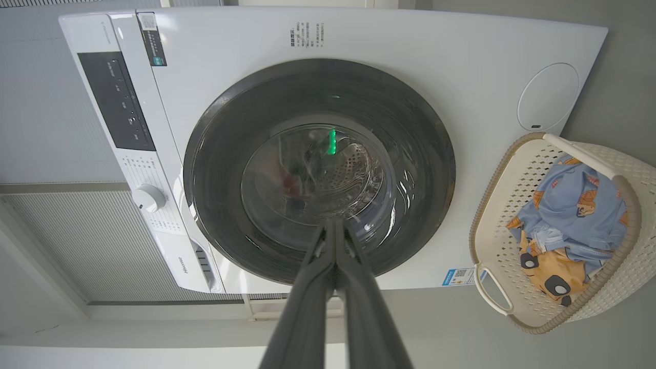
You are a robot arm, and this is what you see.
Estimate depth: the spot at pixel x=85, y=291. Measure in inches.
About 47.4 in

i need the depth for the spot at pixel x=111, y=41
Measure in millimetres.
About 324 mm

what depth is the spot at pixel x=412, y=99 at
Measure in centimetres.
About 34.5 cm

